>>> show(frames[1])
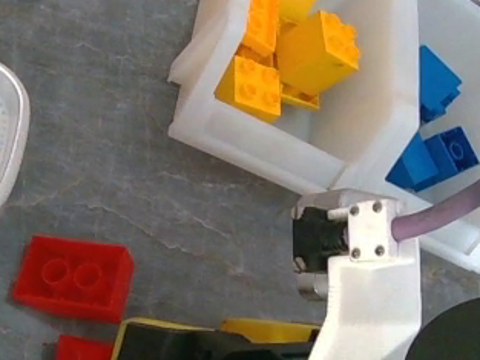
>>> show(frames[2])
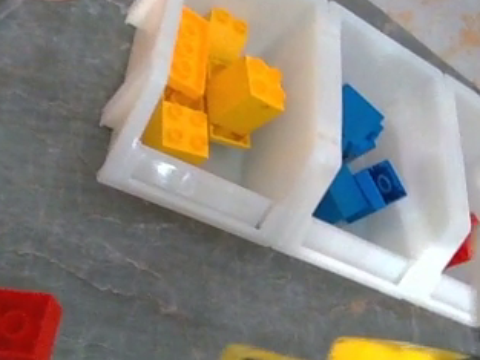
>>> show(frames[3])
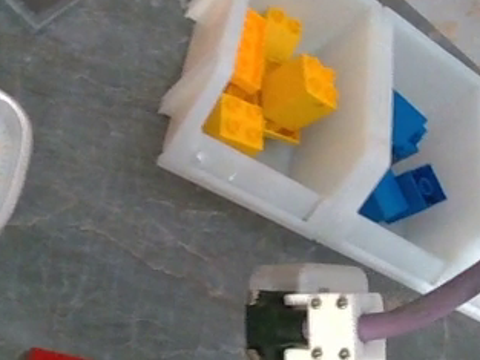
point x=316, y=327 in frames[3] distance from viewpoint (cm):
18.0
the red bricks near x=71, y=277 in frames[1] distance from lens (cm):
27.2
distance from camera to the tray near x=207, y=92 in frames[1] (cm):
31.9
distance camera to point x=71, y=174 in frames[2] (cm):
35.2
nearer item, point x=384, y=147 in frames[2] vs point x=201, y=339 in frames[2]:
point x=201, y=339 in frames[2]
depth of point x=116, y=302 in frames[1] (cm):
26.8
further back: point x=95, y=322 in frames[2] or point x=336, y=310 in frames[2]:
point x=336, y=310 in frames[2]
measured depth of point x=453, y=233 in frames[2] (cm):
42.4
